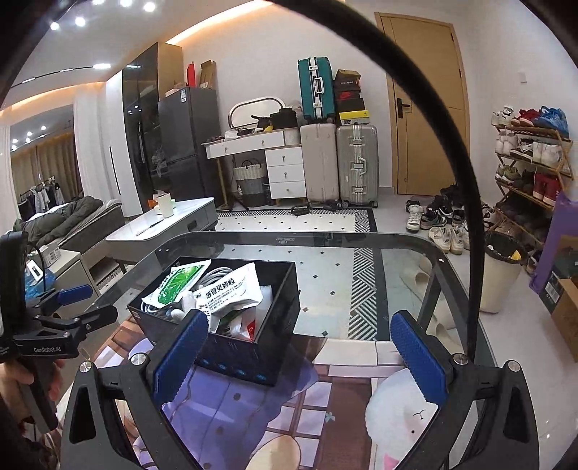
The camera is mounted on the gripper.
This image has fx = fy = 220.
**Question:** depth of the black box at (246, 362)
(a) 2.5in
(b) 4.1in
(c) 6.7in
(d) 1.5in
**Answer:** (c)

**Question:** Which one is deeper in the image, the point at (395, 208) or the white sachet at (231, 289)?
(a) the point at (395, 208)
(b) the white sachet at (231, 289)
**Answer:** (a)

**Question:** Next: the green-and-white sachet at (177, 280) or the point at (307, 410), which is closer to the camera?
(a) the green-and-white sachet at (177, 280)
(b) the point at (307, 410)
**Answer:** (b)

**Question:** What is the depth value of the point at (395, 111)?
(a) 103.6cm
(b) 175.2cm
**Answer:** (b)

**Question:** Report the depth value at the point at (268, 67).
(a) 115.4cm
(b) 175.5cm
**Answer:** (b)

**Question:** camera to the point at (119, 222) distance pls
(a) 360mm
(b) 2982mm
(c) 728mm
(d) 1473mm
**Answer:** (d)

